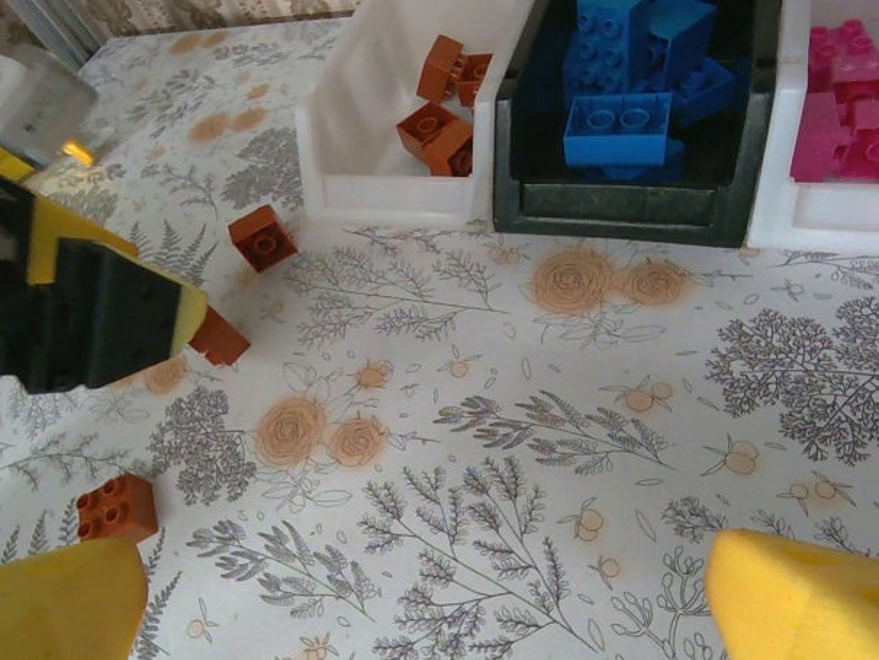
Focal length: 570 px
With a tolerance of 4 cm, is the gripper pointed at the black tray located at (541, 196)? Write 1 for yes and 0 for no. 0
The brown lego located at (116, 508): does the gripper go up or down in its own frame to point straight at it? Go down.
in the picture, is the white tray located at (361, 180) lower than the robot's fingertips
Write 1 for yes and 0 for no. 0.
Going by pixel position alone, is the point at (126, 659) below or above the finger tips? In the shot, the point at (126, 659) is below the finger tips.
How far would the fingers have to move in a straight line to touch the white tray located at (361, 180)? Something like 27.3 cm.
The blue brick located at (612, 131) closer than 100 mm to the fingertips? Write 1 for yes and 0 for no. 0
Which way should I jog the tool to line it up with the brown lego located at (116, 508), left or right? Pretty sure it's left.
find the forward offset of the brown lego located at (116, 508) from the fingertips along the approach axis 15.7 cm more.
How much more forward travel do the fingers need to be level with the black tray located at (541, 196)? 22.3 cm.
